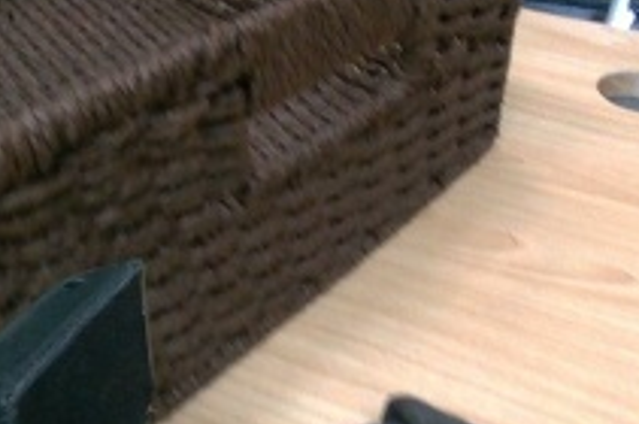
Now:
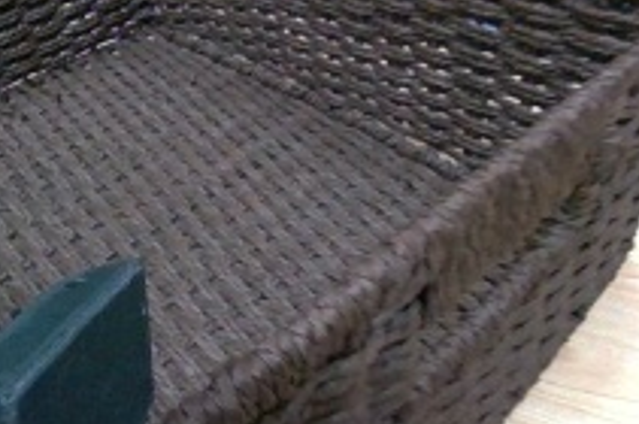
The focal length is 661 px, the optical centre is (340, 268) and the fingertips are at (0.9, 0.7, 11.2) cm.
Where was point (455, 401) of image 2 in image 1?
[302, 209]
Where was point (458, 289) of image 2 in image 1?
[279, 89]
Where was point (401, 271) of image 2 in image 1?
[215, 48]
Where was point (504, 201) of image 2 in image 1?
[314, 22]
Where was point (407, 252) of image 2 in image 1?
[221, 38]
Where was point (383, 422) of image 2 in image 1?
[225, 198]
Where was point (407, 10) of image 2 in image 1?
out of view
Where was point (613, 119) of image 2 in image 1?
out of view
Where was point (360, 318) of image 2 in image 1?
[179, 75]
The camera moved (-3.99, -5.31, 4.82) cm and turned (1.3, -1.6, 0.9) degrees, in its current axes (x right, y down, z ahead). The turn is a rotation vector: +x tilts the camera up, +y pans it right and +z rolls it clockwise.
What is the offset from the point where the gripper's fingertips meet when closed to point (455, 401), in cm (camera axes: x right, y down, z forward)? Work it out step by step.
In image 1: (302, 209)
Lens distortion: small
Without the rotation = (302, 209) rotated by (-1.3, 1.6, -0.9) degrees = (320, 225)
Shift in y = 225 - 401 = -176 px
Pixels from centre = 225 - 268 = -43 px
Depth = (focal length * move down - pixels from centre * move ahead) / shift = (661 * (-5.31) - (-43) * 4.82) / (-176) = (-3509.91 - (-207.26)) / (-176) = -3302.65 / (-176) = 18.8 cm
Right of the camera = (x - centre x) * depth / focal length = (455 - 340) * 18.8 / 661 = 3.3 cm
Down from the camera = (y - centre y) * depth / focal length = (401 - 268) * 18.8 / 661 = 3.8 cm
Offset = (right, down, depth) - fingertips = (3.3, 3.8, 18.8) - (0.9, 0.7, 11.2) = (2.4, 3.1, 7.6) cm
If I closed now, would that point be between the fingertips? no
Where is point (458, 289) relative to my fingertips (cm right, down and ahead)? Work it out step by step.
In image 1: (279, 89)
Lens distortion: small
Without the rotation = (279, 89) rotated by (-1.3, 1.6, -0.9) degrees = (295, 106)
Shift in y = 106 - 289 = -183 px
Pixels from centre = 106 - 268 = -162 px
Depth = (focal length * move down - pixels from centre * move ahead) / shift = (661 * (-5.31) - (-162) * 4.82) / (-183) = (-3509.91 - (-780.84)) / (-183) = -2729.07 / (-183) = 14.9 cm
Right of the camera = (x - centre x) * depth / focal length = (458 - 340) * 14.9 / 661 = 2.7 cm
Down from the camera = (y - centre y) * depth / focal length = (289 - 268) * 14.9 / 661 = 0.5 cm
Offset = (right, down, depth) - fingertips = (2.7, 0.5, 14.9) - (0.9, 0.7, 11.2) = (1.8, -0.2, 3.7) cm
If I closed now, would that point be between the fingertips? no
